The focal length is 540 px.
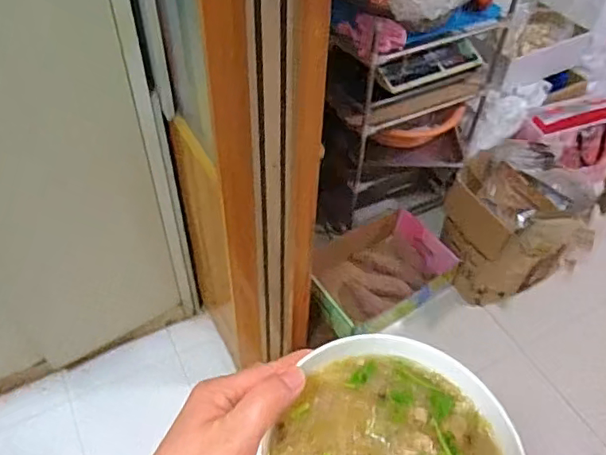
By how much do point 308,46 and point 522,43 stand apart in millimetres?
1294

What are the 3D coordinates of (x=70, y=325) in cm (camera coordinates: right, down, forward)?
(-61.2, 25.8, 142.9)

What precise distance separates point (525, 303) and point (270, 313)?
863 millimetres

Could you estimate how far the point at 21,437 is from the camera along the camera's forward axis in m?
1.45

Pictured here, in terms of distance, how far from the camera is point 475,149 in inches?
67.02

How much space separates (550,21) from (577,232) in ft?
2.88

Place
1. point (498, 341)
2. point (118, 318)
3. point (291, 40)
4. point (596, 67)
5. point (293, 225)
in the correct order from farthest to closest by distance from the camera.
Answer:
point (596, 67), point (498, 341), point (118, 318), point (293, 225), point (291, 40)

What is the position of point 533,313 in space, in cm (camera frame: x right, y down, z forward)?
(70.3, 26.1, 165.8)

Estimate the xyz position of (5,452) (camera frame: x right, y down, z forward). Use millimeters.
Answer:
(-786, 594, 1436)

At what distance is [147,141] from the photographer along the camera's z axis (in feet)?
3.74

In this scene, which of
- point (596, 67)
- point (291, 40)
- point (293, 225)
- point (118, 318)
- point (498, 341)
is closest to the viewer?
point (291, 40)

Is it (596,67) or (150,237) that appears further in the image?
(596,67)

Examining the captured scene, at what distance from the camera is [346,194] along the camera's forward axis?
161.9 cm

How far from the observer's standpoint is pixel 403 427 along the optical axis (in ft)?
1.08

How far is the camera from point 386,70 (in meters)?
1.37

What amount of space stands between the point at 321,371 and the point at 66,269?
46.72 inches

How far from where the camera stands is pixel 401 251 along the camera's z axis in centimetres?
174.3

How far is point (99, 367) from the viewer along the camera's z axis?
59.53 inches

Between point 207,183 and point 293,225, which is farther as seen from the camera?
point 207,183

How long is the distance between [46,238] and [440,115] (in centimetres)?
110.3

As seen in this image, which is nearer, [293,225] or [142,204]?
[293,225]

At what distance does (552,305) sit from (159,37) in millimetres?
1358

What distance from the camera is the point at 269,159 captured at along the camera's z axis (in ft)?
3.11
